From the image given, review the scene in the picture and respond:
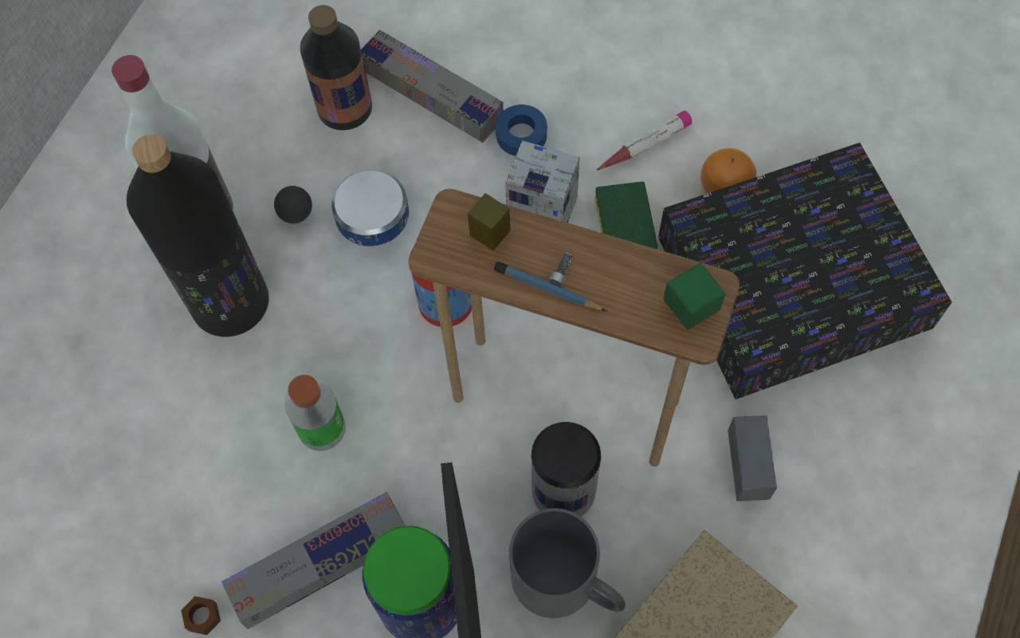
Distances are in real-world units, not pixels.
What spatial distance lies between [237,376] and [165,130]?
0.28 m

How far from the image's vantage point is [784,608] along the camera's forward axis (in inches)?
44.41

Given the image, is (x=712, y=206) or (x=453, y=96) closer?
(x=712, y=206)

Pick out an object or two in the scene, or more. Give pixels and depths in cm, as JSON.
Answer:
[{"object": "bottle", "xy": [335, 70], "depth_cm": 134.9}, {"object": "cube", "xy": [694, 296], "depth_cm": 98.2}]

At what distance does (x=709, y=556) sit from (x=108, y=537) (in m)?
0.61

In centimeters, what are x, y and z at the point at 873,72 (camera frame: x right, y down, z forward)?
(43.9, -29.7, 147.3)

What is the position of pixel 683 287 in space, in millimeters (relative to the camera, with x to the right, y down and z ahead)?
(140, -25, 985)

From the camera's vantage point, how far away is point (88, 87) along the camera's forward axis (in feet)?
4.88

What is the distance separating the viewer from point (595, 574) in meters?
1.14

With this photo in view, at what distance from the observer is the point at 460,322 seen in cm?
134.4

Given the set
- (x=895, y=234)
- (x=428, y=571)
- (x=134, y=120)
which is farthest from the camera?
(x=895, y=234)

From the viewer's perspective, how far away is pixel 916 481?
4.131 feet

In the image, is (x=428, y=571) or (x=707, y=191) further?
(x=707, y=191)

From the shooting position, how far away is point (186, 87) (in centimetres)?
148.4

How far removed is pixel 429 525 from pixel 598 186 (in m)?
0.44

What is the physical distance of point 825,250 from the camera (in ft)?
4.25

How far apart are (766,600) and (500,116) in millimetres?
634

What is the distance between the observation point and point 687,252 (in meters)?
1.30
